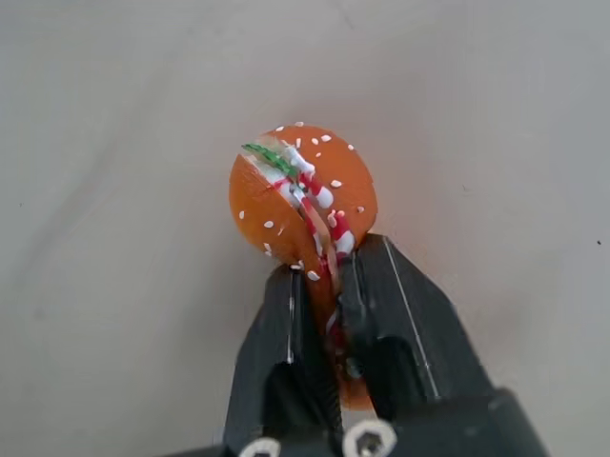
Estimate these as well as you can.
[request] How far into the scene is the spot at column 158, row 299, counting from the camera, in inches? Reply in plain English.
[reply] Approximately 4.1 inches.
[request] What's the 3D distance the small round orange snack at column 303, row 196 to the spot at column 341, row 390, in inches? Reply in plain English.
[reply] Roughly 1.7 inches.
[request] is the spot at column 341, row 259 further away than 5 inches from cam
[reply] No
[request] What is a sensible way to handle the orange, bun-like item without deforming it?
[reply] With gentle, even pressure.
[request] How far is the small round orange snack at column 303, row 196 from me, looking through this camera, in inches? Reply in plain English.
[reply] I'd estimate 3.2 inches.
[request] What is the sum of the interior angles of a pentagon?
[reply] The interior angles of a pentagon sum to 540 degrees.
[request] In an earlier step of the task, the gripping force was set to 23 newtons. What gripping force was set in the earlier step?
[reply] The gripping force was set to 23 newtons.
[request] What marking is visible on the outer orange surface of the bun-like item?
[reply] The orange surface is dotted with small white specks resembling sesame seeds.
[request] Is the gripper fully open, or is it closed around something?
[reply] The gripper is closed around an object.
